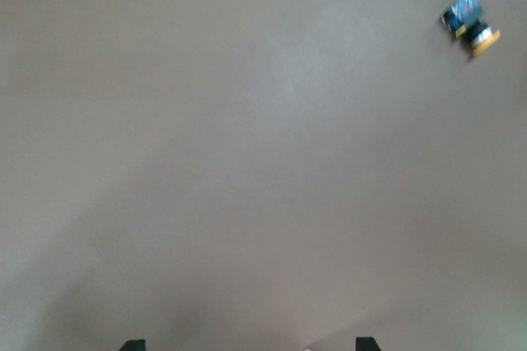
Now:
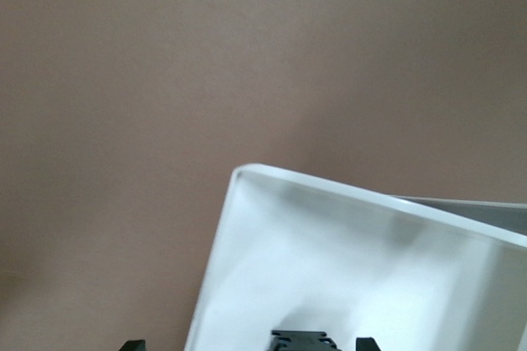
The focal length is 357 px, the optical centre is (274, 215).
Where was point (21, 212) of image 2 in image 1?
[100, 314]
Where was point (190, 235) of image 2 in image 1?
[194, 349]
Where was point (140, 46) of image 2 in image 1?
[192, 234]
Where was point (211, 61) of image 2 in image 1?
[232, 250]
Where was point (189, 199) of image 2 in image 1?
[198, 328]
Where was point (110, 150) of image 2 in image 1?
[160, 289]
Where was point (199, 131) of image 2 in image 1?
[214, 289]
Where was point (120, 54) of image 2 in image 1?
[179, 237]
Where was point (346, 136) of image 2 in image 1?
[306, 309]
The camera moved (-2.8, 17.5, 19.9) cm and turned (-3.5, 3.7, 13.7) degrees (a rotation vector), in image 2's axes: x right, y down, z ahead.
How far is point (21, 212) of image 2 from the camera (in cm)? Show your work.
In image 1: (100, 314)
Lens distortion: small
Without the rotation = (100, 314) rotated by (3.5, -3.7, -13.7) degrees = (101, 335)
Disparity in y = 335 - 212 = 123 px
Pixels from centre = 335 - 215 = 120 px
Depth = (focal length * move down - pixels from centre * move ahead) / disparity = (357 * 17.5 - 120 * 19.9) / 123 = (6247.5 - 2388) / 123 = 3859.5 / 123 = 31.4 cm
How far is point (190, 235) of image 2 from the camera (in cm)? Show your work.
In image 1: (194, 349)
Lens distortion: small
Without the rotation = (194, 349) rotated by (3.5, -3.7, -13.7) degrees = (203, 344)
Disparity in y = 344 - 235 = 109 px
Pixels from centre = 344 - 215 = 129 px
Depth = (focal length * move down - pixels from centre * move ahead) / disparity = (357 * 17.5 - 129 * 19.9) / 109 = (6247.5 - 2567.1) / 109 = 3680.4 / 109 = 33.8 cm
